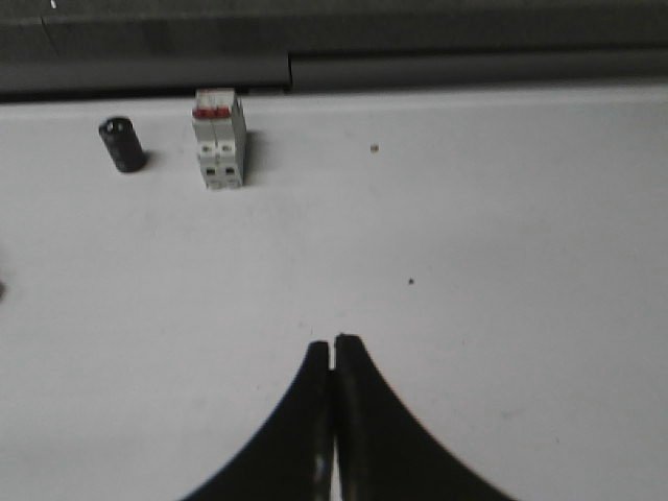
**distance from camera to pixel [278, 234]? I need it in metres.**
0.457 meters

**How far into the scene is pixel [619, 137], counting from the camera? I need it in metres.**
0.524 meters

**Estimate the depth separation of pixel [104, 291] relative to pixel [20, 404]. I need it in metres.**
0.059 meters

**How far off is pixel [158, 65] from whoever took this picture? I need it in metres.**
0.538 meters

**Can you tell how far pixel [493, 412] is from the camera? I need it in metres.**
0.353 meters

